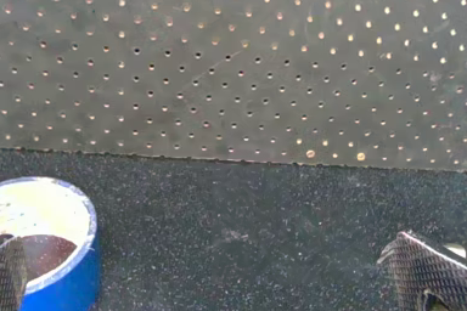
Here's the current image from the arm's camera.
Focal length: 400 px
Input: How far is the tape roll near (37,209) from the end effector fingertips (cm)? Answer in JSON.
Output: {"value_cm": 20.2}
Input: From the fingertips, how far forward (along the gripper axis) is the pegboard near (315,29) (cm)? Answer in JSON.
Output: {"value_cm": 24.2}
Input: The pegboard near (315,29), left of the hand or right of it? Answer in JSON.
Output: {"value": "right"}
